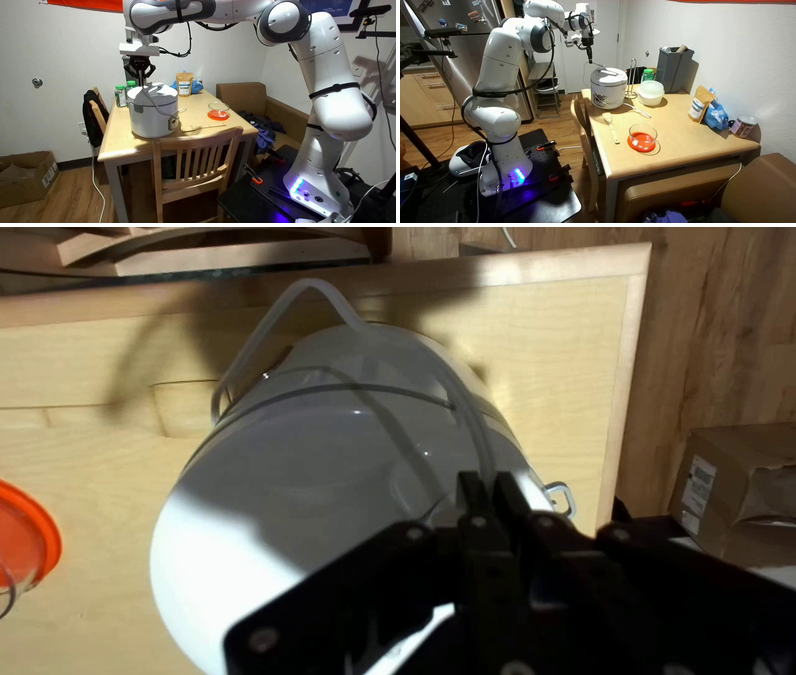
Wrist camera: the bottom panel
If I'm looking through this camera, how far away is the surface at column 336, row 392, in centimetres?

24.6 cm

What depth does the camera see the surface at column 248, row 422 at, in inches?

9.5 in

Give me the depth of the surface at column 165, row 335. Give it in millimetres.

449 mm

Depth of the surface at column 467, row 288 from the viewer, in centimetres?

44.9 cm

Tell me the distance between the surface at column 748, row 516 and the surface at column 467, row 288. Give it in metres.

1.245 m

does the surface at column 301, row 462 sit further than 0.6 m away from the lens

No

